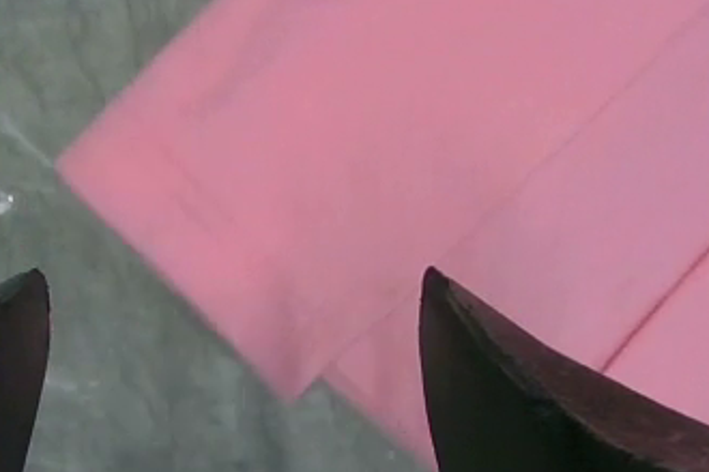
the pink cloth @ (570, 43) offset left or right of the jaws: Right by 9 centimeters.
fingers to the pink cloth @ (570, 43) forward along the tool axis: 10 centimeters.
